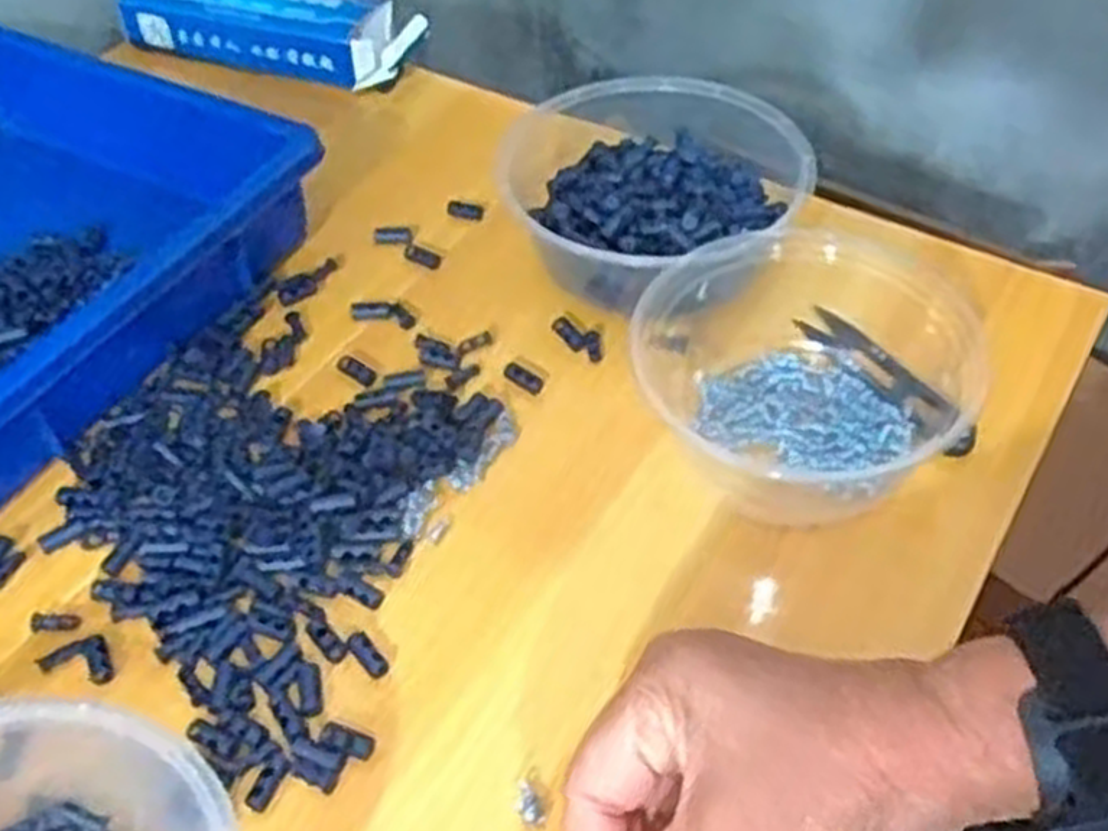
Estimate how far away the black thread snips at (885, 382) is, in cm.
51.1
